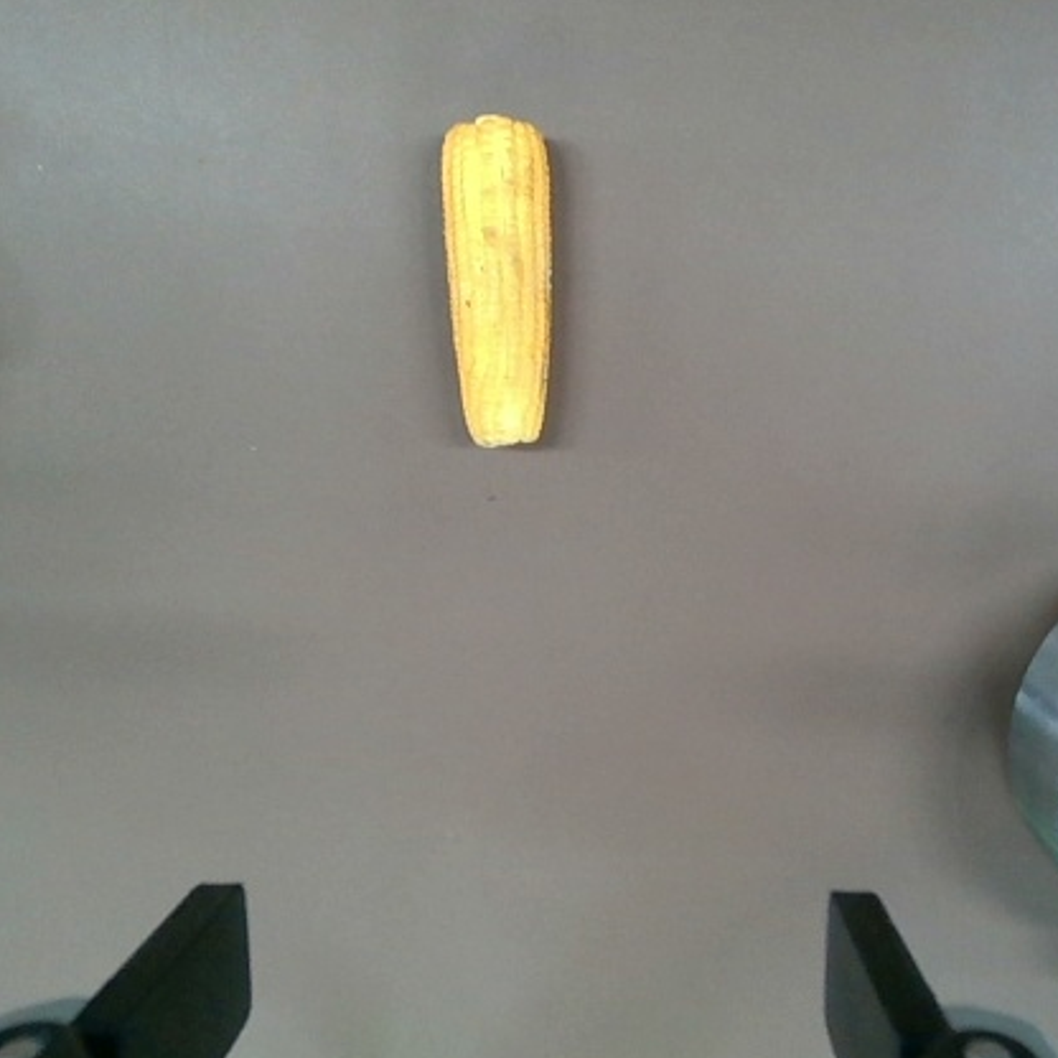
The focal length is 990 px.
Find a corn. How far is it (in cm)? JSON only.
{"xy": [494, 158], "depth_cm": 44.8}
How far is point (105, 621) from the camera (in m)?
0.556
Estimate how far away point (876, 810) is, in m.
0.585
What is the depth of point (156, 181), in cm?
49.4
